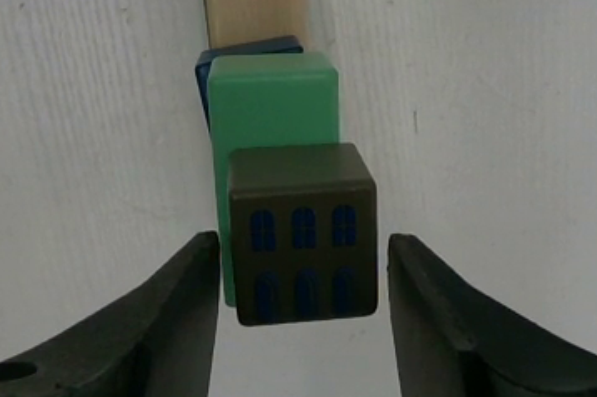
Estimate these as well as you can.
With focus locked on the brown blue-windowed wooden cube @ column 299, row 201, does the blue block @ column 292, row 40 sit behind the focus or in front of the focus?
behind the focus
If someone wrongly assumed the brown blue-windowed wooden cube @ column 299, row 201 and the blue block @ column 292, row 40 were equally far from the camera, would they overestimate or underestimate how big the blue block @ column 292, row 40 is compared with the brown blue-windowed wooden cube @ column 299, row 201?
underestimate
